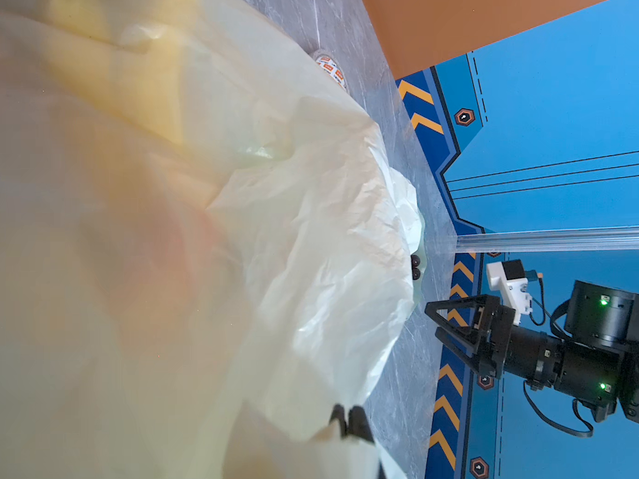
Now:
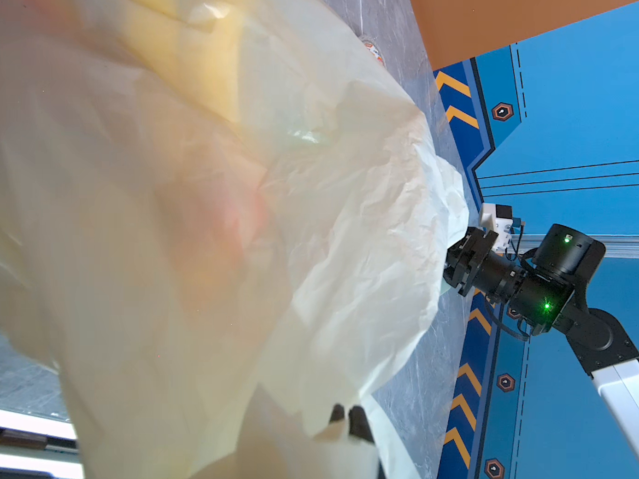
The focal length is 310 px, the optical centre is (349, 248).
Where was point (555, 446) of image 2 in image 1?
[535, 439]
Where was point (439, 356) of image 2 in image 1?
[418, 360]
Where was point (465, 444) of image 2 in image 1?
[450, 445]
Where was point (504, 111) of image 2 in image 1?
[466, 117]
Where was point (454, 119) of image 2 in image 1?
[419, 126]
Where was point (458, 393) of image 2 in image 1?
[440, 395]
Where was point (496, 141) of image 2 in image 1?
[461, 145]
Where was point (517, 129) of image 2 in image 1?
[480, 133]
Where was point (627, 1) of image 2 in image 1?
[570, 10]
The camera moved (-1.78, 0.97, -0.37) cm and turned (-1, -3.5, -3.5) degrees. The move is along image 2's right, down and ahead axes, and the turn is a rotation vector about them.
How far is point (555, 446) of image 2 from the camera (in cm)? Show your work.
Same point in image 1: (535, 439)
Lens distortion: small, but non-square pixels can throw off triangulation
Depth ≈ 72.2 cm
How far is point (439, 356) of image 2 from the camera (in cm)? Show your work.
Same point in image 1: (418, 360)
Lens distortion: small, but non-square pixels can throw off triangulation
Depth ≈ 72.9 cm
